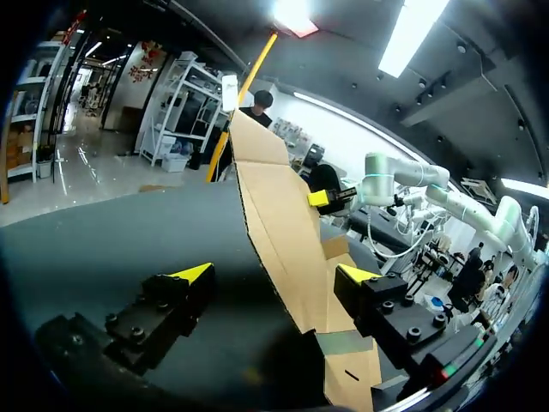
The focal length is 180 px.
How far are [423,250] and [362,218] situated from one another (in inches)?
41.48

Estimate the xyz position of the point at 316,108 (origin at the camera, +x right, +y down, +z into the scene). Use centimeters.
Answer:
(111.9, -259.6, 451.0)

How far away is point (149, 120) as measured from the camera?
2.311 m

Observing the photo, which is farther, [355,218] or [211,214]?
[355,218]

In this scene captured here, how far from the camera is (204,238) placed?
1.066 feet

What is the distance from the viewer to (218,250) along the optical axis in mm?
311

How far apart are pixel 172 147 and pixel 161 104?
0.832 meters

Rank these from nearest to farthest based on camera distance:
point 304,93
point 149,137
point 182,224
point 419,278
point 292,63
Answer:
point 182,224 → point 419,278 → point 149,137 → point 292,63 → point 304,93

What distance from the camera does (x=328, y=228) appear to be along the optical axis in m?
0.703

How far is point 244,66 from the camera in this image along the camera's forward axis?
12.466 feet

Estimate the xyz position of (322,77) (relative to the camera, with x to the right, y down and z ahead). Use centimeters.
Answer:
(121.7, -321.2, 379.5)

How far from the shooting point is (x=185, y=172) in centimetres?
277.5

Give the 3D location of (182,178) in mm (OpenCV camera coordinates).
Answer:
(-1454, -364, 2537)

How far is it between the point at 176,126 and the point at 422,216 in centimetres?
344.1

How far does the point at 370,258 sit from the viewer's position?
0.582 m

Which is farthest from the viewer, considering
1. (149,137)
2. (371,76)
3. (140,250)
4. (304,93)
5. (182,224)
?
(304,93)

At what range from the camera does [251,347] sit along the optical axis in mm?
162

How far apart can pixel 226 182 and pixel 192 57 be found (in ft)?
8.962

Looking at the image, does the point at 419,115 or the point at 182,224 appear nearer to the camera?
the point at 182,224

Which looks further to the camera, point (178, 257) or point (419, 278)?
point (419, 278)

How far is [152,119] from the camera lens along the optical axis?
2.301 m

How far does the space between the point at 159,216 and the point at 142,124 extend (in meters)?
3.139

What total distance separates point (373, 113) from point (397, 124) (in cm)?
74.8
